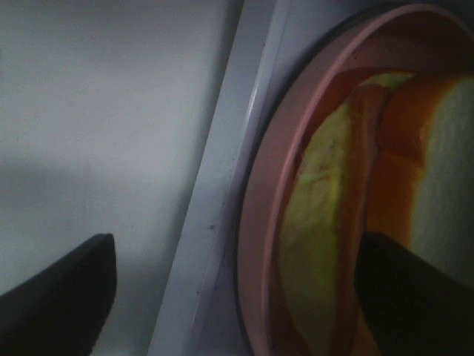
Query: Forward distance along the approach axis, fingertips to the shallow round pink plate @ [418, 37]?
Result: I'd say 0.108 m.
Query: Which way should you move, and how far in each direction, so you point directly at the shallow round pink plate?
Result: About 0.099 m to the right and 0.064 m up.
